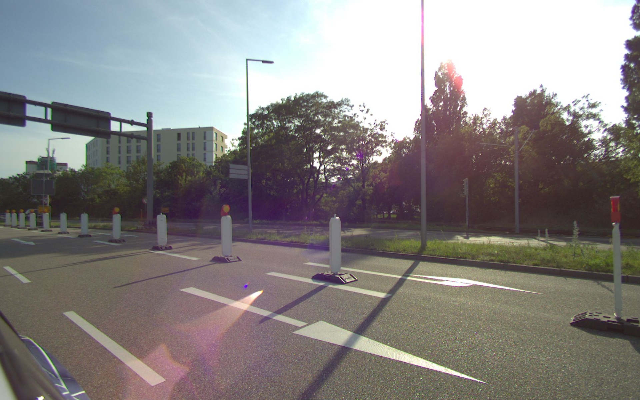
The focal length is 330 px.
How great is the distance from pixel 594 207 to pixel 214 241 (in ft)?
90.3

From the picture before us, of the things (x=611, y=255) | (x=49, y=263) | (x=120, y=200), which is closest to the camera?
(x=611, y=255)

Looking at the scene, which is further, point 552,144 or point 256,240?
point 552,144

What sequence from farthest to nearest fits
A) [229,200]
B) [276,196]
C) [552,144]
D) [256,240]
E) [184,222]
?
[229,200], [184,222], [276,196], [552,144], [256,240]

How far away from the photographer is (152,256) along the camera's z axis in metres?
9.98

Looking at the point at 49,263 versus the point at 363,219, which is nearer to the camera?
the point at 49,263

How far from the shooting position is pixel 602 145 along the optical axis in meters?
25.8

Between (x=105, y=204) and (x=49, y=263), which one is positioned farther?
(x=105, y=204)

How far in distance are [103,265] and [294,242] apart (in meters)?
5.73

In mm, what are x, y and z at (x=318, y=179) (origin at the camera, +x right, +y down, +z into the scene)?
(321, -1977, 34113)

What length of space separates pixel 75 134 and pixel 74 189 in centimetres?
5317

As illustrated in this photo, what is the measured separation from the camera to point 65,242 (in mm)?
15473

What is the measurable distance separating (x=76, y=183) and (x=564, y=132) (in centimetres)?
7603

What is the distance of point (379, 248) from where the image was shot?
9.64 meters

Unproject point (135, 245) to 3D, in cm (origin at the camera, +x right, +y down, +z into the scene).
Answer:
(-723, 183, 1339)

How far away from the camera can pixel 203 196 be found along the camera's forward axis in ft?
138

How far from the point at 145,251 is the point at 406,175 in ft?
127

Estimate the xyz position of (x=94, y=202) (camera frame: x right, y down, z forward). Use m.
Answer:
(-39.92, 0.66, 60.18)

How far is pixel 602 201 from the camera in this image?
75.5ft

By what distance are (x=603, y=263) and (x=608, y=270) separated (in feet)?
1.01

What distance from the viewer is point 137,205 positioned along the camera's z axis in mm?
46136

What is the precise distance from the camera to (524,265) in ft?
23.0

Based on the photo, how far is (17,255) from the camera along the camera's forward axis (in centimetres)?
1111
